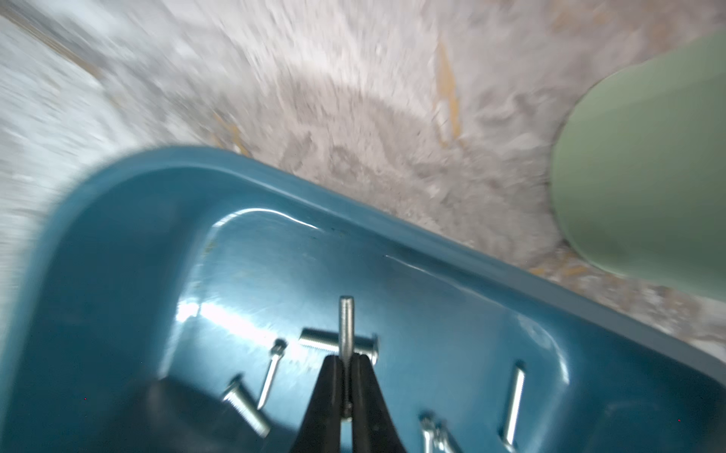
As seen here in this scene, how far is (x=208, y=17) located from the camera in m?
0.129

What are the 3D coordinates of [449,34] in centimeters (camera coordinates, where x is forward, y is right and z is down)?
(13.1, 5.2, -9.2)

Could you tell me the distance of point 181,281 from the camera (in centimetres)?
13.3

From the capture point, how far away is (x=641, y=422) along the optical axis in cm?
11.7

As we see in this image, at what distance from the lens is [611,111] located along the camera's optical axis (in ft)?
0.397

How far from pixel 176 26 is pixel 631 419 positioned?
28.5 centimetres

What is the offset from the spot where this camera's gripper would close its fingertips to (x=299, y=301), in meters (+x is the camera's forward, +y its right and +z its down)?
(0.043, -0.027, -0.011)

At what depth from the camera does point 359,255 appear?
13.7 cm

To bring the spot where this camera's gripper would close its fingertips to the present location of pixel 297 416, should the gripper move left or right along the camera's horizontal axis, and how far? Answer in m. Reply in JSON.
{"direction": "left", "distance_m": 0.030}

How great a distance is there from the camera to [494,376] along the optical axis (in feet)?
0.476

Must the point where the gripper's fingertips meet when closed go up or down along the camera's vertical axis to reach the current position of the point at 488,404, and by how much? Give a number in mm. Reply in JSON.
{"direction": "down", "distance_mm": 47}

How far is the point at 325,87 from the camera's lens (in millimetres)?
133

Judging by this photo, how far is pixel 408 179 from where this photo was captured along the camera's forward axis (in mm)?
137

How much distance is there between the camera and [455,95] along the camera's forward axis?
134 mm

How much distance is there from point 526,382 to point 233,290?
0.565ft

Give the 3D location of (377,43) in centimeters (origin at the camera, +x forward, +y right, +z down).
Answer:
(13.1, 1.5, -8.7)

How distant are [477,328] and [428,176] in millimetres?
85

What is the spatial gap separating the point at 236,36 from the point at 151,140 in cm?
6.7

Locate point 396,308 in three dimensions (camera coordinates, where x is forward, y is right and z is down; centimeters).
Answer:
(14.0, 2.6, 4.4)

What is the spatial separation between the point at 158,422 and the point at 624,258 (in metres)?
0.256

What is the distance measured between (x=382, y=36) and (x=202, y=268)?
147 millimetres

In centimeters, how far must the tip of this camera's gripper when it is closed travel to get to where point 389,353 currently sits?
5.5
